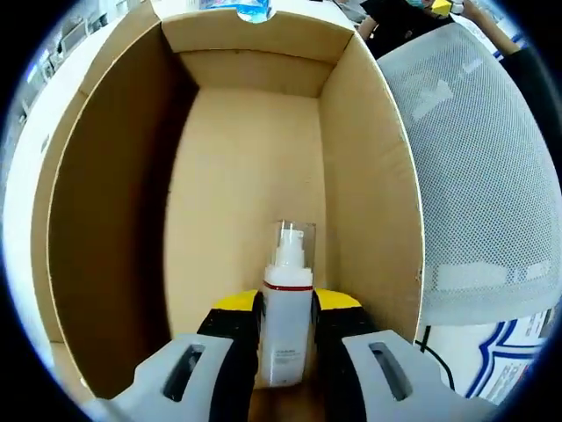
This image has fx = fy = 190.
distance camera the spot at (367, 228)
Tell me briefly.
The camera is 9.2 centimeters from the spot at (367, 228).
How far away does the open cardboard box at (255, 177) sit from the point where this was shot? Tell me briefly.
Depth: 13.6 centimeters.
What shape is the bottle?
Tall and cylindrical
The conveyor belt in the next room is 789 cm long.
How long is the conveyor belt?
789 cm
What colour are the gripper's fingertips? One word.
Yellow
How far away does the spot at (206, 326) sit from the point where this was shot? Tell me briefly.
That's 6.4 centimeters.
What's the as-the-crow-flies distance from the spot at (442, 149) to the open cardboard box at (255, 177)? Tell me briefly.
Roughly 24.2 centimeters.
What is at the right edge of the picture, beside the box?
It is a grey mesh panel, like the back of a chair.
